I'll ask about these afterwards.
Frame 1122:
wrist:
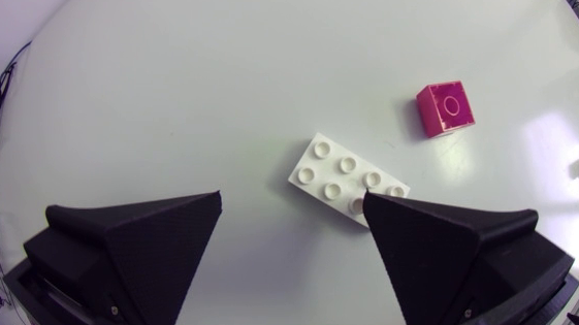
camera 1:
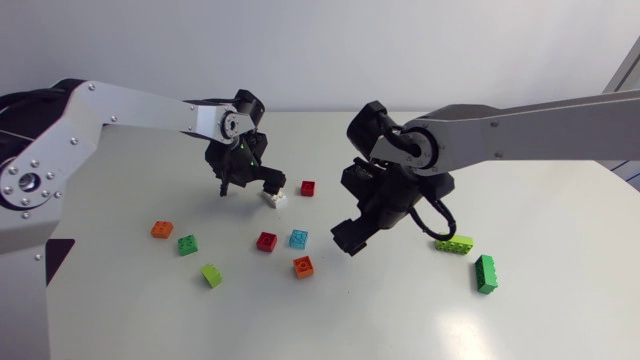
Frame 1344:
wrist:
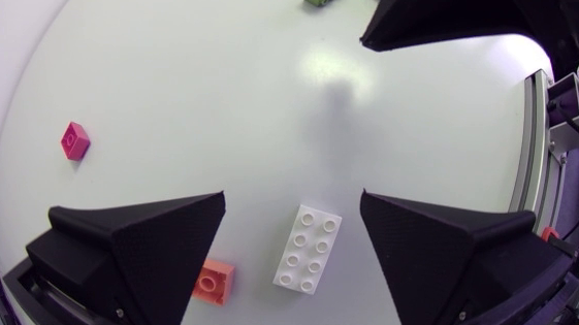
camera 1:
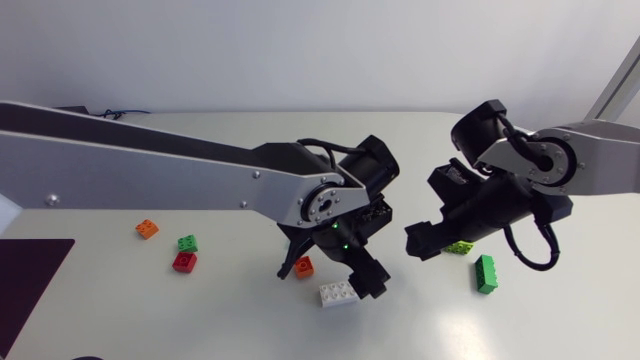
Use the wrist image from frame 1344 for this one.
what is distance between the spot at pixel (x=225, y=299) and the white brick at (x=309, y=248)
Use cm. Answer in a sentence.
My estimate is 7.8 centimetres.
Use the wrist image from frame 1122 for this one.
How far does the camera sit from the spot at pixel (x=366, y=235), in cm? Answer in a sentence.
It's about 13.7 centimetres away.
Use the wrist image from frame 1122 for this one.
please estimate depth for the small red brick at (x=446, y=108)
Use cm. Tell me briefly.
Roughly 12.2 centimetres.
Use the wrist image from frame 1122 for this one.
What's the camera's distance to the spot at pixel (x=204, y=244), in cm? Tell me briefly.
Depth: 9.9 centimetres.
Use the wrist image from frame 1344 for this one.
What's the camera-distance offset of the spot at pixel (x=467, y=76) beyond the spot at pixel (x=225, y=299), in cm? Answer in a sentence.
The spot at pixel (x=467, y=76) is 3.5 centimetres farther back.
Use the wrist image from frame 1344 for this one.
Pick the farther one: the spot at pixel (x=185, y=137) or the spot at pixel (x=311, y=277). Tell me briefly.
the spot at pixel (x=185, y=137)
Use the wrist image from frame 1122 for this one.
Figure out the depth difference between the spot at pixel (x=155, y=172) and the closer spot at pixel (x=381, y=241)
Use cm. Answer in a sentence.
Depth difference is 5.4 centimetres.
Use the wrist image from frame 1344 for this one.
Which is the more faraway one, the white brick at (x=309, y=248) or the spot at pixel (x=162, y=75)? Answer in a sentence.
It would be the spot at pixel (x=162, y=75).
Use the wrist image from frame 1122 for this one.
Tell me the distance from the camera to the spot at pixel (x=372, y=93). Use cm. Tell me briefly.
14.6 centimetres.
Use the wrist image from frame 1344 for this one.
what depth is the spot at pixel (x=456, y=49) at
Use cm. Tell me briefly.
Roughly 19.4 centimetres from the viewpoint.
